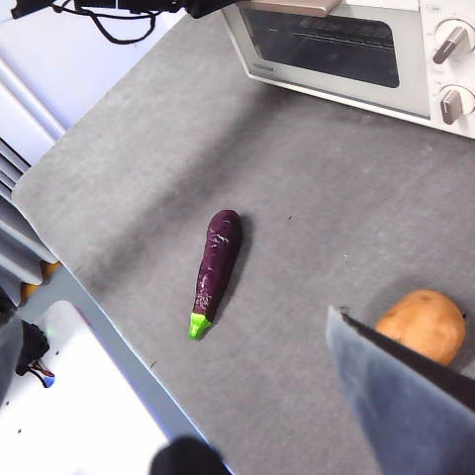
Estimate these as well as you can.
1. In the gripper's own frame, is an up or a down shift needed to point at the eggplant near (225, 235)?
Down
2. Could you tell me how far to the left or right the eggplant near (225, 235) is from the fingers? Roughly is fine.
Right by 6cm
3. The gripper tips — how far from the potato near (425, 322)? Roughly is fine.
Roughly 32cm
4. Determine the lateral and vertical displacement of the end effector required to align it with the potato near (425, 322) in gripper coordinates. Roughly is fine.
Right by 20cm, down by 13cm
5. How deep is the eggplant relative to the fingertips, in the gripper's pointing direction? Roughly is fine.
Roughly 40cm
